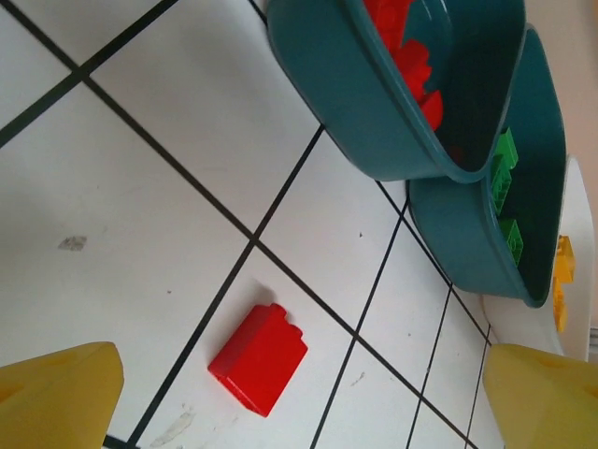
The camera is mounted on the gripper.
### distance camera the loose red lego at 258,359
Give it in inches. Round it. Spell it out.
six inches

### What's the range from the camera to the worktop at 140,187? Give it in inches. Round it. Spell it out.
six inches

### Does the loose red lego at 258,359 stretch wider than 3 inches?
no

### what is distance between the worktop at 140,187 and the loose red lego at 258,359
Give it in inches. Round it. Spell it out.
four inches

